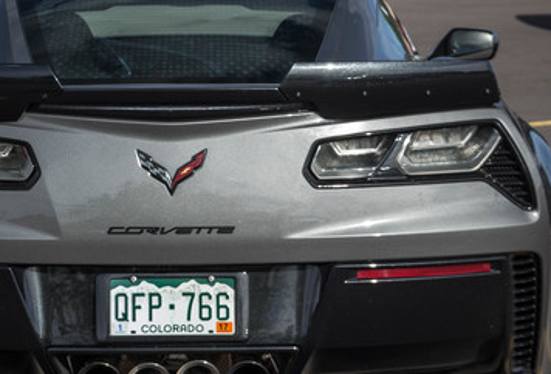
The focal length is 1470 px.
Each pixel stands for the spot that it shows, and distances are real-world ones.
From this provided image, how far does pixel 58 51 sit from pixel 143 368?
1.24 metres

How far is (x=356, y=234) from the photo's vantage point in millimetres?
3670

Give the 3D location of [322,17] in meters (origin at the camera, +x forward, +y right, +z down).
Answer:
(4.73, 0.15, -0.54)

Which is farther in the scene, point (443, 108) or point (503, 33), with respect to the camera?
point (503, 33)

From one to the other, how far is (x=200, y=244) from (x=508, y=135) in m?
0.87

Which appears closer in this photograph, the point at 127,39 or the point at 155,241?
the point at 155,241

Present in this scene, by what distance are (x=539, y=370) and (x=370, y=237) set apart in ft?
2.38

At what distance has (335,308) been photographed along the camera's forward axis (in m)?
3.70

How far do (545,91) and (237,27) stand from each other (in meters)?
7.41

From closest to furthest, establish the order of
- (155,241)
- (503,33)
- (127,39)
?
1. (155,241)
2. (127,39)
3. (503,33)

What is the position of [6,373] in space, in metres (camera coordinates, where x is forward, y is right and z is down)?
(3.76, -0.69, 0.48)

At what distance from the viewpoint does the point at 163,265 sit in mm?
3636

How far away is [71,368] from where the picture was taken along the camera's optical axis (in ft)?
12.2

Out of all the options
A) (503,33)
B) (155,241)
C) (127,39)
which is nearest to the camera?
(155,241)

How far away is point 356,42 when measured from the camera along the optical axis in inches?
181

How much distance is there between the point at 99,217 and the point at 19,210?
0.21 meters

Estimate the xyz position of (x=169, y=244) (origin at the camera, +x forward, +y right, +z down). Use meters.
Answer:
(3.62, -0.26, 0.14)

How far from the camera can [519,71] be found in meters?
13.0

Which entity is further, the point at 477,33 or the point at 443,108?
the point at 477,33

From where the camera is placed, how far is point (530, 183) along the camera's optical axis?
12.7 ft

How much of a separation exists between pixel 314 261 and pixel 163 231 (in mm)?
385

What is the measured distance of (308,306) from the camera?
3695mm

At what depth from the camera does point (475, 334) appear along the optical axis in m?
3.86
